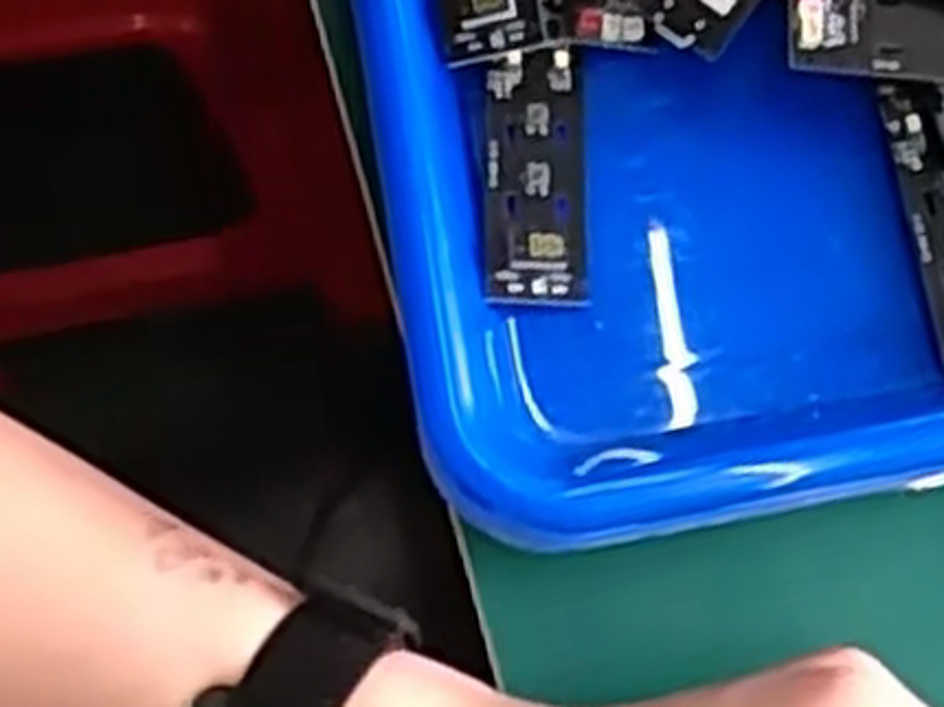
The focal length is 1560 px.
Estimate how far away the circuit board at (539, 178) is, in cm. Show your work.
Edge pixels: (529, 51), (533, 306)
Physical size ≈ 5.8 cm
Size in the image = √((533 − 529)² + (306 − 51)²) = 255 px
Depth = focal length × physical size / size in the image = 1560 × 5.8 / 255 = 35.5 cm
